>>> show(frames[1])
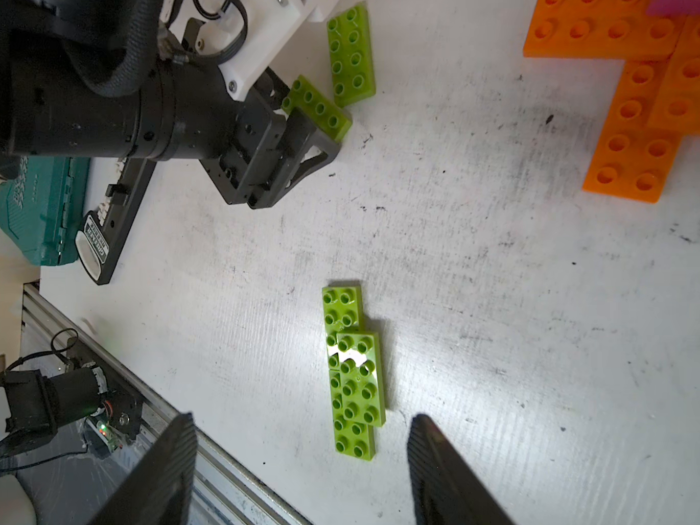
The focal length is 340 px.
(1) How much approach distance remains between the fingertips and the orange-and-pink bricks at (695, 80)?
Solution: That'd be 11.1 cm.
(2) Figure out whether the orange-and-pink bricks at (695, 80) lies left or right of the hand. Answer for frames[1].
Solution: Right, no doubt.
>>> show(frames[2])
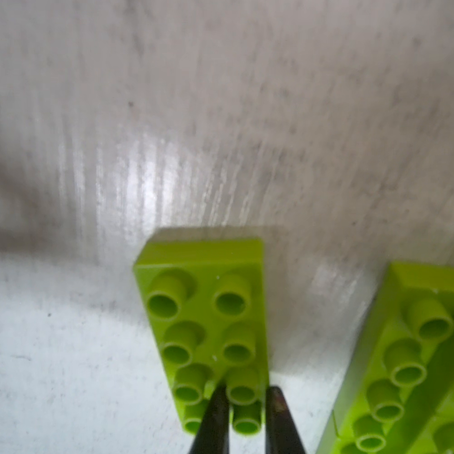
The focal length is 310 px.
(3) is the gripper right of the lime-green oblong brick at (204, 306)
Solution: yep
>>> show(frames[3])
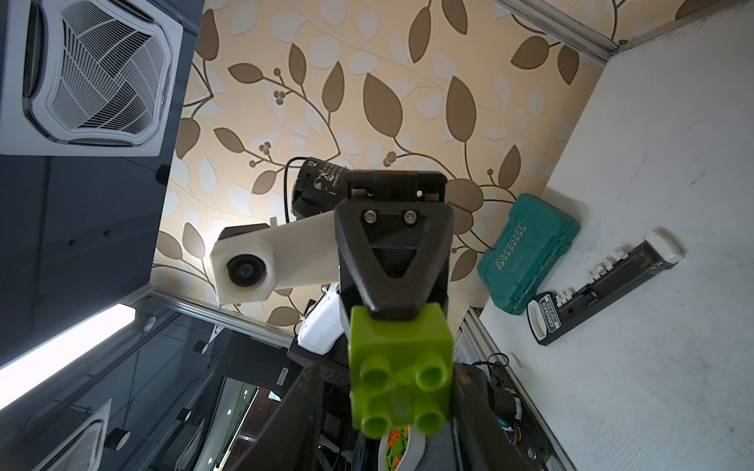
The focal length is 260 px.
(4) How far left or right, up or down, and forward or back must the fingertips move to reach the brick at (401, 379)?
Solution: Looks like 0.5 cm right, 1.1 cm up and 0.7 cm back.
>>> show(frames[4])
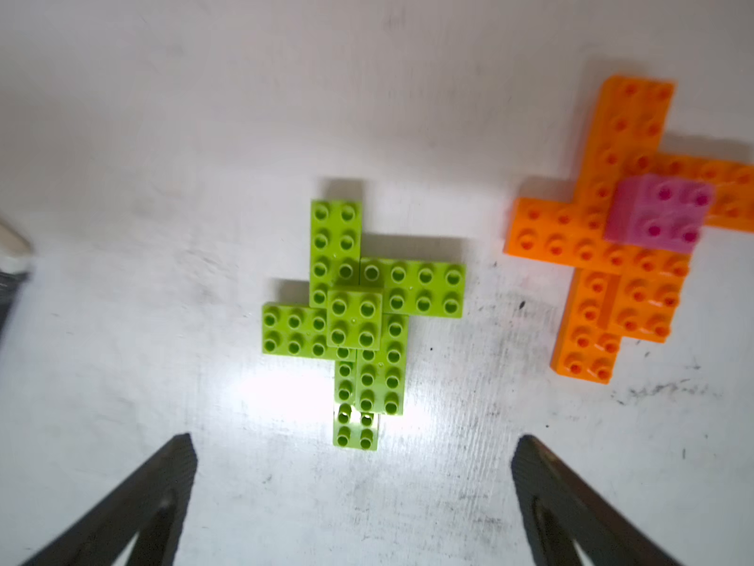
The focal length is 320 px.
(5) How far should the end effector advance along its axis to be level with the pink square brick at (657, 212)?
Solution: Estimated 8.8 cm.
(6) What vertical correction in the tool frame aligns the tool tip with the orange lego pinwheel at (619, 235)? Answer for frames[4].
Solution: Offset is 3.4 cm up.
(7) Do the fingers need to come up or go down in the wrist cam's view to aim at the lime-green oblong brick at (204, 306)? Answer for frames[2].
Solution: Up, toward the lime-green oblong brick at (204, 306).
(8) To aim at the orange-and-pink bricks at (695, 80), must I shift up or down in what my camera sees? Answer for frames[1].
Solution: Shift up.
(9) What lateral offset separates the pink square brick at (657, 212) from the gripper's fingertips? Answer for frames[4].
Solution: My estimate is 14.5 cm right.
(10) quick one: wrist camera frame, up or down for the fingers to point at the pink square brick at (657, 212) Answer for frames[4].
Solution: Looks like up.
